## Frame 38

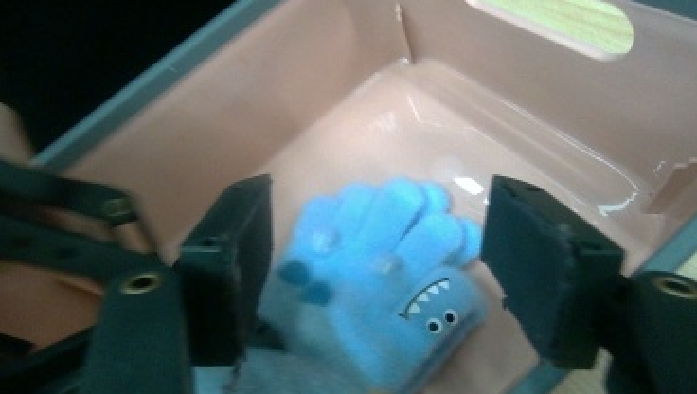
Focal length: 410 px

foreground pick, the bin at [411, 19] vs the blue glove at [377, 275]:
the blue glove
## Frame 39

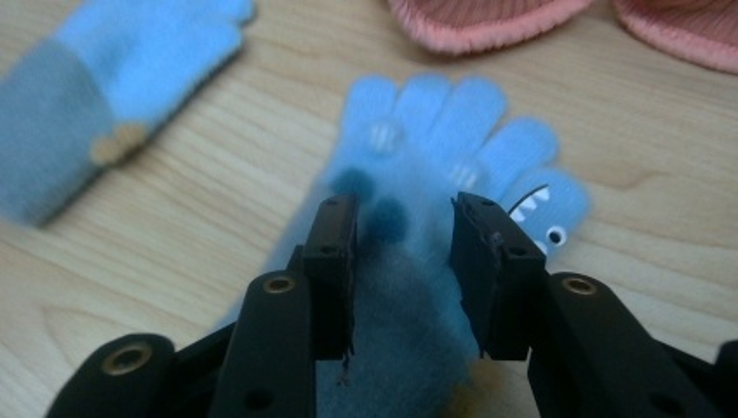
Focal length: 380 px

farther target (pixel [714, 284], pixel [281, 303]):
pixel [714, 284]
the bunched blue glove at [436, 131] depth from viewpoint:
12 centimeters
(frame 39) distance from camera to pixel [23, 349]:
11 centimeters
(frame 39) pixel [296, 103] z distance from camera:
15 centimeters
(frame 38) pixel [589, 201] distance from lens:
18 centimeters
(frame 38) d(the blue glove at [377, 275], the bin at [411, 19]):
15 centimeters
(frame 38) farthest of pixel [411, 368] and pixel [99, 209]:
pixel [411, 368]
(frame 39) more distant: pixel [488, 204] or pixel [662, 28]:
pixel [662, 28]
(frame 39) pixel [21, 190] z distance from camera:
12 centimeters
